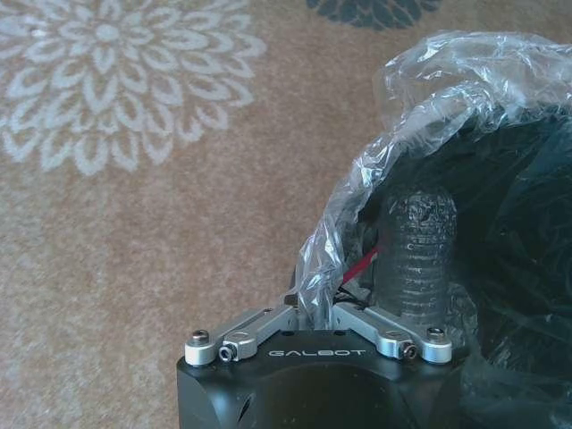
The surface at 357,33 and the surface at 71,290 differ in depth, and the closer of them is the surface at 71,290.
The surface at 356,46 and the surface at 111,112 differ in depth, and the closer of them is the surface at 111,112.
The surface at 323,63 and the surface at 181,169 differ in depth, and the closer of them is the surface at 181,169.
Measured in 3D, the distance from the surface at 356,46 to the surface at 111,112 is 15.4 in.
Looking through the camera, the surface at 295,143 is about 19.8 in away.
